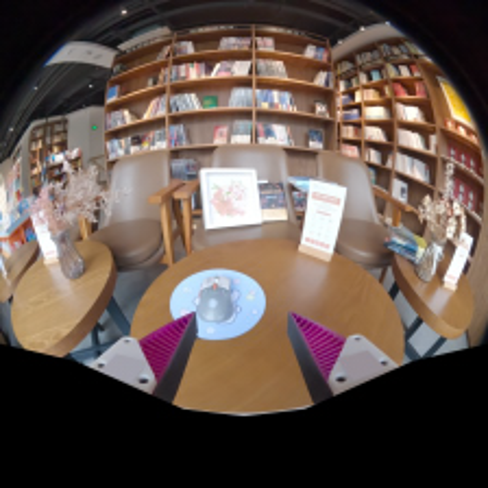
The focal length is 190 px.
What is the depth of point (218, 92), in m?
1.591
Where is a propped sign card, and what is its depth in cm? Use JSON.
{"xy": [325, 201], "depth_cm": 47.0}
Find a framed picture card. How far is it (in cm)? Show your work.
Location: (229, 194)
Endpoints: (203, 198), (258, 198)
Apparent size = 258 - 203 = 55 px
True size ≈ 27.5 cm
Distance from the camera = focal length · true size / apparent size = 190 · 27.5 / 55 = 95.0 cm
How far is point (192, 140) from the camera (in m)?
1.886
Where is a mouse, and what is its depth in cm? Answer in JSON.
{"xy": [216, 303], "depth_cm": 32.3}
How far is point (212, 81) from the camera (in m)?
1.389
